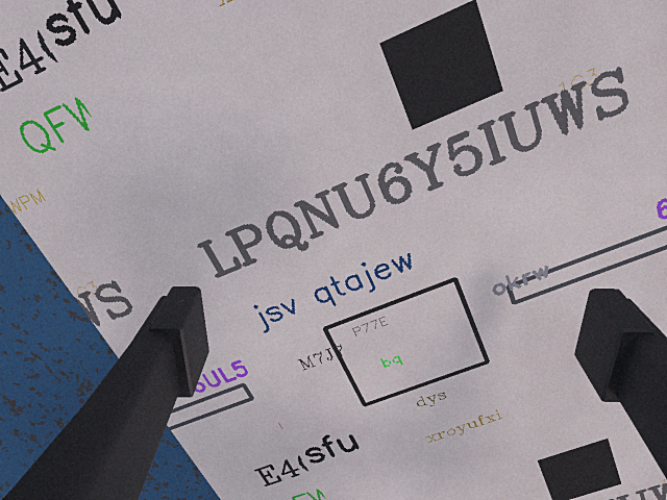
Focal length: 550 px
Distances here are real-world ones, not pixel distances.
Operator: Calculate the distance from pixel 85,160 to pixel 253,129.
Robot: They're about 50 mm apart.
Operator: How far does the camera sit from pixel 145,44?
Robot: Roughly 145 mm.
Operator: For this image, is pixel 253,129 less than 350 mm away from the camera? Yes or no?
Robot: Yes.
Operator: Checking: how far is pixel 581,169 from my camera right now?
Robot: Close to 159 mm.
Operator: Let me know the depth of pixel 398,104.
Robot: Depth: 151 mm.
Operator: In this image, is pixel 212,238 over 100 mm away from the camera? Yes or no?
Robot: Yes.
Operator: Estimate the camera's range to pixel 85,160.
Robot: That's 157 mm.
Operator: Looking at this photo, what's the depth of pixel 540,157?
Robot: The camera is 158 mm from pixel 540,157.
